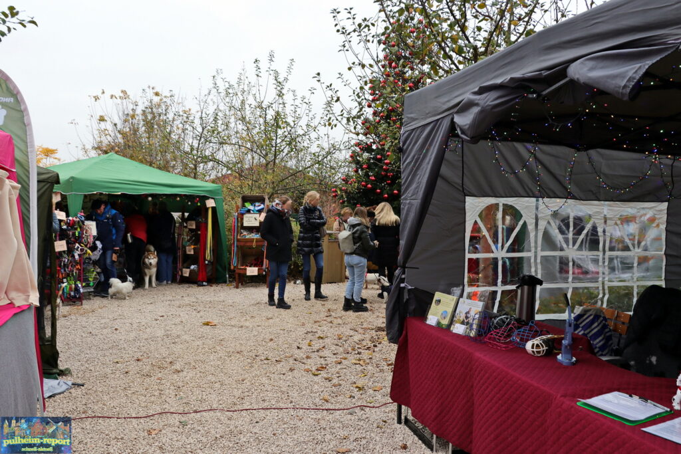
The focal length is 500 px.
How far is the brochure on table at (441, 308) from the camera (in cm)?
336.7
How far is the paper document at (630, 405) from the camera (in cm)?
190.1
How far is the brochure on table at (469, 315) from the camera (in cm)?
312.5
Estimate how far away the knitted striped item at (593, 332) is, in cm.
342.8
